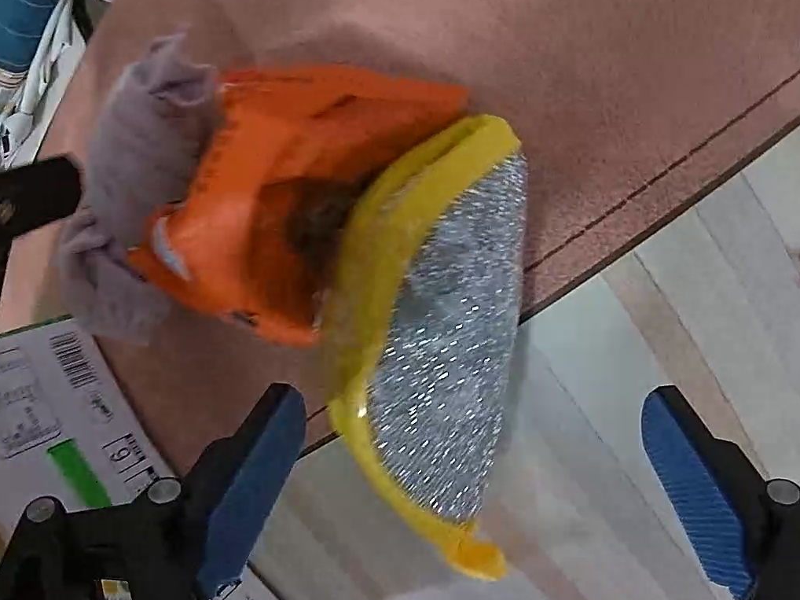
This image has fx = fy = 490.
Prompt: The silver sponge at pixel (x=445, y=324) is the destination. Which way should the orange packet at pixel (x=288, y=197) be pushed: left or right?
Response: Right

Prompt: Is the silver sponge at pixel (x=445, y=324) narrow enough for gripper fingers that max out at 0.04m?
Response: No

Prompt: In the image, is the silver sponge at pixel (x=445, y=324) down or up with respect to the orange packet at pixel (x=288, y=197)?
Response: Down

